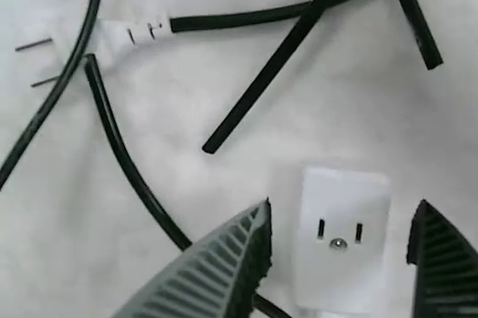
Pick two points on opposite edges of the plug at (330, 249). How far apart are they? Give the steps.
Actual span ≈ 2.8 cm
Edges: (295, 245), (383, 255)
Apparent span = √((383 - 295)² + (255 - 245)²) = 89 px
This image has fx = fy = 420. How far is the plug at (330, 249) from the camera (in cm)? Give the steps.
Depth = focal length × actual span / apparent span = 420 × 2.8 / 89 = 13.2 cm
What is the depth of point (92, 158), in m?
0.15
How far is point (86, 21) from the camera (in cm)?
13.6
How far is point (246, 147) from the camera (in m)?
0.14
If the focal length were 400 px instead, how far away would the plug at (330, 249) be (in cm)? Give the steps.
Depth = focal length × actual span / apparent span = 400 × 2.8 / 89 = 12.6 cm
